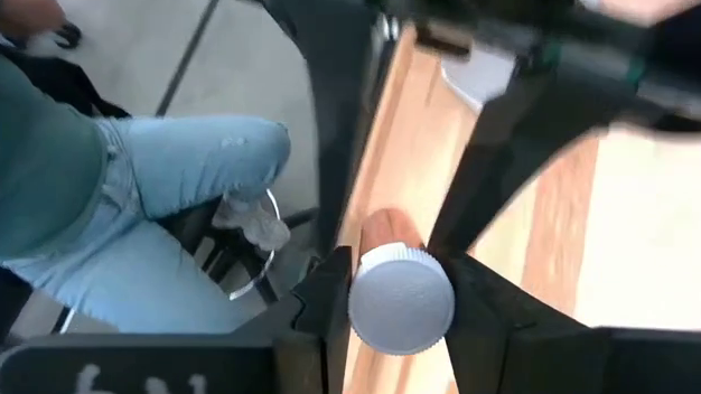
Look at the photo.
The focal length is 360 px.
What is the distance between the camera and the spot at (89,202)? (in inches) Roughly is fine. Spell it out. Twenty-four inches.
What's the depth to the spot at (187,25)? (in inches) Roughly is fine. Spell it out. Eighty-three inches.
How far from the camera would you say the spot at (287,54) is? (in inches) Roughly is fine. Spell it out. Sixty-nine inches.
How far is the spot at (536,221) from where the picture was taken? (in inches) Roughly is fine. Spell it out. Thirteen inches.
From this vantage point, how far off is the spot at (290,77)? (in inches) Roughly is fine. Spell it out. Sixty-six inches.
